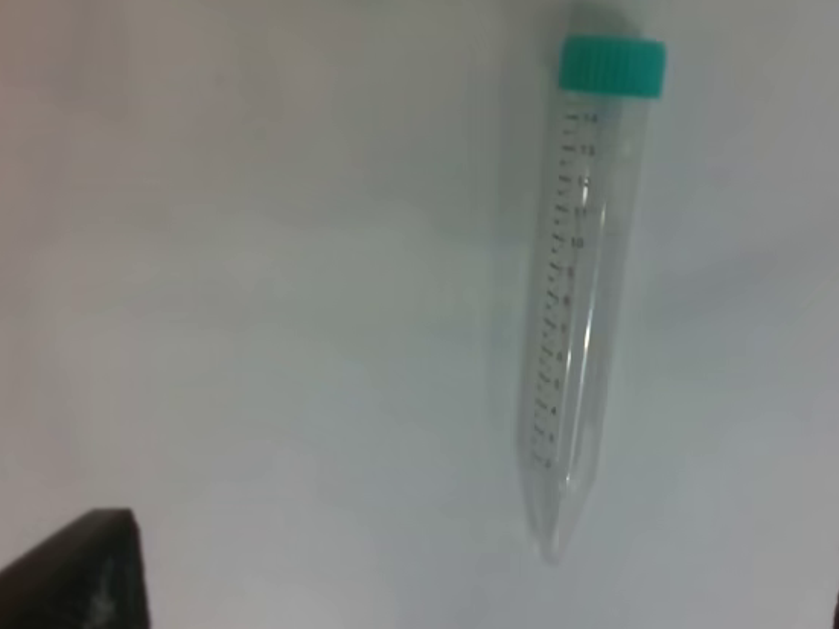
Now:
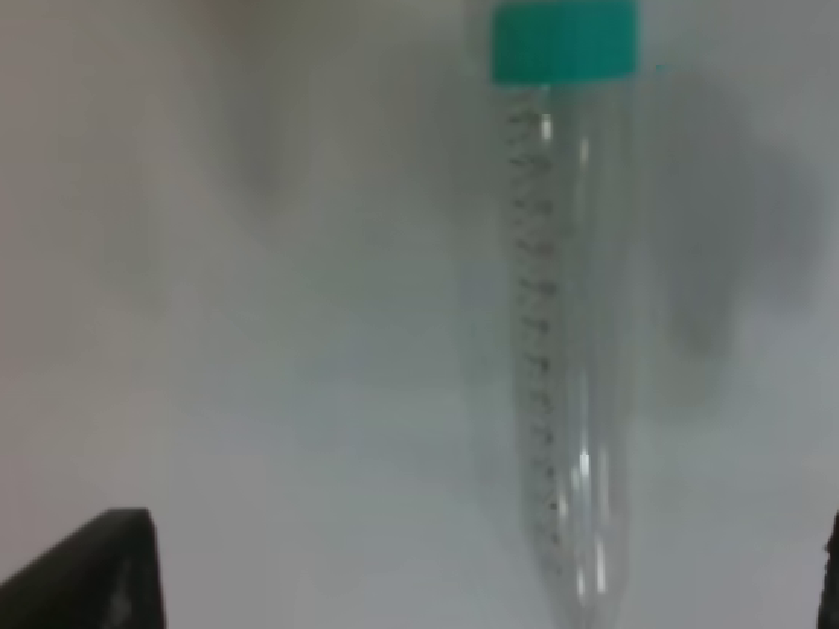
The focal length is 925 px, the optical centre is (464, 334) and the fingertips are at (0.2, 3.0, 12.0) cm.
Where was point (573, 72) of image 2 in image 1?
[622, 90]
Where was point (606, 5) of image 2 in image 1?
[648, 49]
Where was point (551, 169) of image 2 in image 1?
[596, 156]
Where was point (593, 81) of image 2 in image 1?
[633, 98]
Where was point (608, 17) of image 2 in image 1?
[648, 57]
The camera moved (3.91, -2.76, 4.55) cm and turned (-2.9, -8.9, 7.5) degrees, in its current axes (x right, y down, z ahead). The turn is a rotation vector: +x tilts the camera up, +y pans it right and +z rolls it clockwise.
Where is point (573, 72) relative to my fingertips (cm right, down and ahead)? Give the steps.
Same point in image 1: (622, 90)
Lens distortion: small
Without the rotation = (622, 90) rotated by (2.9, 8.9, -7.5) degrees = (740, 0)
Shift in x = 740 − 573 = 167 px
Pixels from centre = 740 − 464 = 276 px
Depth = (focal length × move right − pixels from centre × move ahead) / shift = (925 × 3.91 − 276 × 4.55) / 167 = (3616.75 − 1255.8) / 167 = 2360.95 / 167 = 14.1 cm
Right of the camera = (x − centre x) × depth / focal length = (573 − 464) × 14.1 / 925 = 1.7 cm
Down from the camera = (y − centre y) × depth / focal length = (72 − 334) × 14.1 / 925 = -4.0 cm
Offset = (right, down, depth) − fingertips = (1.7, -4.0, 14.1) − (0.2, 3.0, 12.0) = (1.5, -7.0, 2.1) cm
Between the fingers? no
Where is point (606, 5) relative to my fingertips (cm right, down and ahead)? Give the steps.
Same point in image 1: (648, 49)
Lens distortion: small
Without the rotation = (648, 49) rotated by (2.9, 8.9, -7.5) degrees = (763, -49)
Shift in x = 763 − 606 = 157 px
Pixels from centre = 763 − 464 = 299 px
Depth = (focal length × move right − pixels from centre × move ahead) / shift = (925 × 3.91 − 299 × 4.55) / 157 = (3616.75 − 1360.45) / 157 = 2256.3 / 157 = 14.4 cm
Right of the camera = (x − centre x) × depth / focal length = (606 − 464) × 14.4 / 925 = 2.2 cm
Down from the camera = (y − centre y) × depth / focal length = (5 − 334) × 14.4 / 925 = -5.1 cm
Offset = (right, down, depth) − fingertips = (2.2, -5.1, 14.4) − (0.2, 3.0, 12.0) = (2.0, -8.1, 2.4) cm
Between the fingers? no
